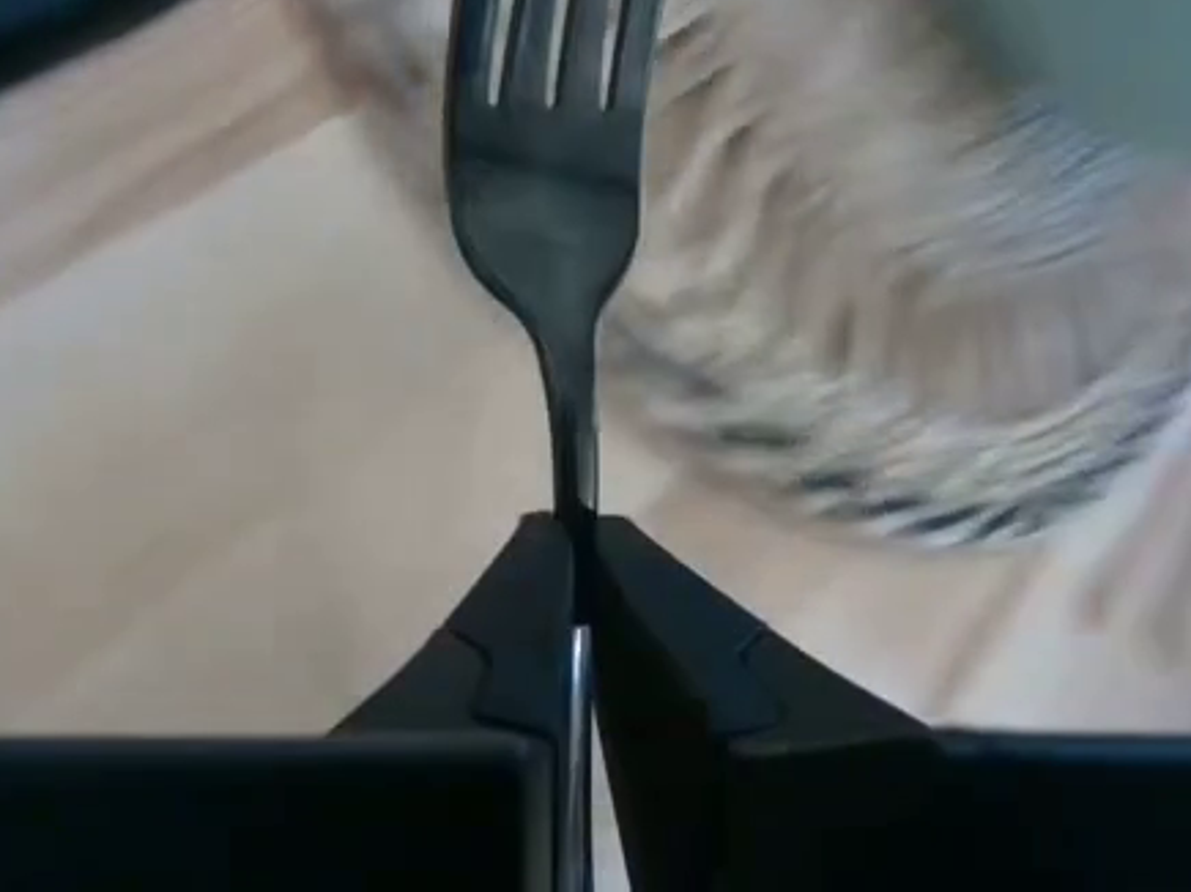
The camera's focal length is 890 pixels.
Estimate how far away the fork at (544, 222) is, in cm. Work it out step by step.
True size ~ 2.3 cm
Opposite edges: (449, 211), (637, 233)
Size in pixels = sqrt((637 - 449)**2 + (233 - 211)**2) = 189 px
Depth = focal length * true size / size in pixels = 890 * 2.3 / 189 = 10.8 cm
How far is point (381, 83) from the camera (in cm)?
14.8
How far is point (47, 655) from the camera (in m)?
0.125
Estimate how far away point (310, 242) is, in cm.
14.6
